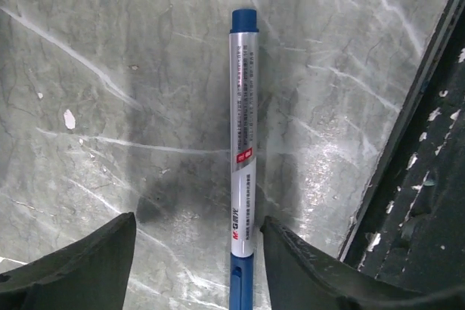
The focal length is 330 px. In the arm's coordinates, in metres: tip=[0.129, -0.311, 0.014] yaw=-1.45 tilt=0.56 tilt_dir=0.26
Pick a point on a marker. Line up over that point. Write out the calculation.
Marker: pixel (243, 33)
Going straight down, the gripper lands at: (201, 217)
Offset right in the image: about 0.018 m
Offset up in the image: about 0.078 m
Image right, in the arm's axes = (cos(yaw), sin(yaw)) = (cos(-1.45), sin(-1.45)) = (0.121, -0.993)
Image up, in the arm's axes = (-sin(yaw), cos(yaw)) = (0.993, 0.121)
Move = offset right * image right + offset up * image up = 0.018 * (0.121, -0.993) + 0.078 * (0.993, 0.121) = (0.080, -0.008) m
Target = tip + move = (0.129, -0.311) + (0.080, -0.008) = (0.209, -0.319) m
Length of the move = sqrt(0.080^2 + (-0.008)^2) = 0.080 m
Already lined up (within 0.02 m)? 0.080 >= 0.02, so no
